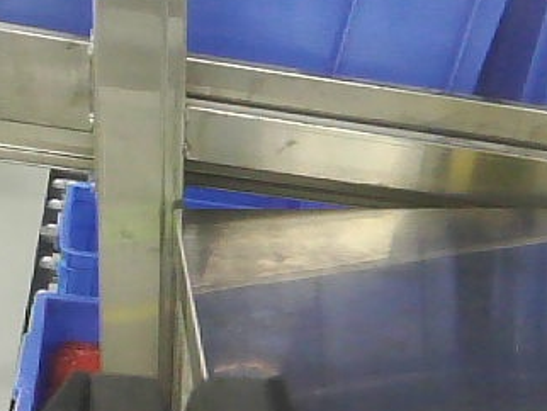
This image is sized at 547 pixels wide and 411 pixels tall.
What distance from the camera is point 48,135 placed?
629mm

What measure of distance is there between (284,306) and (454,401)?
0.340ft

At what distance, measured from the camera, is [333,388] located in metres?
0.376

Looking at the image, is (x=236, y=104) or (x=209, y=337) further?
(x=236, y=104)

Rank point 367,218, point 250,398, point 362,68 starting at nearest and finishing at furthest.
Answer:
point 250,398
point 367,218
point 362,68

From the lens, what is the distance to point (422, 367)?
410 mm

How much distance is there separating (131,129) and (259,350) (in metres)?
0.245

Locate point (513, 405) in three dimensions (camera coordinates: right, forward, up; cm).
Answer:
(10.5, 38.9, -8.9)

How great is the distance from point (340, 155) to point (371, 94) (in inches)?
2.42

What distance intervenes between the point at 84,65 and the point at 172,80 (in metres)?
0.076

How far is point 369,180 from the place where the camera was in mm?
658

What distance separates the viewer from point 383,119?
67.9cm

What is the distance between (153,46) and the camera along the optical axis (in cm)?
57.1

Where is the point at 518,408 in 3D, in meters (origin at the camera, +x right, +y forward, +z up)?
(0.107, 0.388, -0.090)

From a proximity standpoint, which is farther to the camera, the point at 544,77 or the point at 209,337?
the point at 544,77

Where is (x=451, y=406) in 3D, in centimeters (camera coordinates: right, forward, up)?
(7.6, 37.8, -8.8)

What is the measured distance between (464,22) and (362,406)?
0.441m

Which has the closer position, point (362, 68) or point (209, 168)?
point (209, 168)

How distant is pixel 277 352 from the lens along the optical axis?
398 mm

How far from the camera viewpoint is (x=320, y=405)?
36.4cm

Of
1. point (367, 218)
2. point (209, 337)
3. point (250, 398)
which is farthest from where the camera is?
point (367, 218)

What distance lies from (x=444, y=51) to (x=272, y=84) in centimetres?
16.0

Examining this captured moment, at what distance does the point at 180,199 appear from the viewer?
2.031ft
